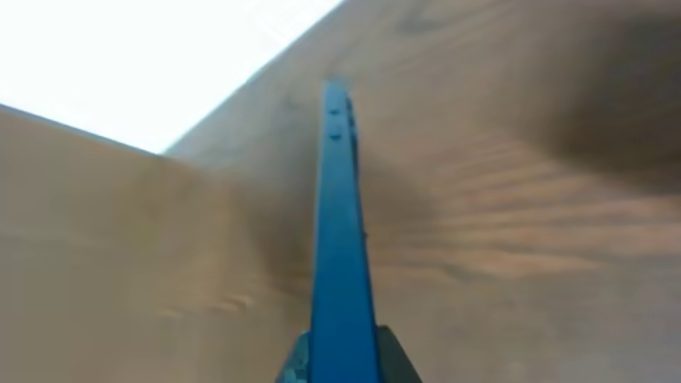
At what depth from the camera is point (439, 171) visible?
0.345 metres

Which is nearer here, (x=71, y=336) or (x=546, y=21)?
(x=546, y=21)

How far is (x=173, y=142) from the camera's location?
89.7 centimetres

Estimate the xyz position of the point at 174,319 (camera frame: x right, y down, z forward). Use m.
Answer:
(-0.245, 0.190, 0.651)

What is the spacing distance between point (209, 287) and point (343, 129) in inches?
20.03

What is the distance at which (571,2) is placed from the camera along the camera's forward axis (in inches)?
11.81

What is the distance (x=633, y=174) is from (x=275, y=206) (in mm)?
359

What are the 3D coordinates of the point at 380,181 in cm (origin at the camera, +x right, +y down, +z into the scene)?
(3.4, -0.9, 39.4)

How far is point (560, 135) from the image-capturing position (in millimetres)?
279

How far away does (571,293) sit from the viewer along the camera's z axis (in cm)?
24.7

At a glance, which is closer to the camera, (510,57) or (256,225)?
(510,57)

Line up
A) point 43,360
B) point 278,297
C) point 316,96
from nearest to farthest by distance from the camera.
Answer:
point 278,297
point 316,96
point 43,360

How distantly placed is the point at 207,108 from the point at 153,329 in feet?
1.235

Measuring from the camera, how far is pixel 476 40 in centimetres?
35.5

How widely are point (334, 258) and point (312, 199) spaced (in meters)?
0.374

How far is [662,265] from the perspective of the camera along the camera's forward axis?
0.219 metres

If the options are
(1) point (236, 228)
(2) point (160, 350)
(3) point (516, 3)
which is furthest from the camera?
(2) point (160, 350)

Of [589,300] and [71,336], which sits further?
[71,336]

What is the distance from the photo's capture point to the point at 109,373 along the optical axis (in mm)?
807

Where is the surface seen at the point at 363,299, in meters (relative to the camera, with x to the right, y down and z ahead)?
(0.004, 0.020, 0.082)

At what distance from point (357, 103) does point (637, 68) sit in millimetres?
247

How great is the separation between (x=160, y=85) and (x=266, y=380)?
50.6 centimetres

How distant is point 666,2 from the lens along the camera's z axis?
0.254 metres
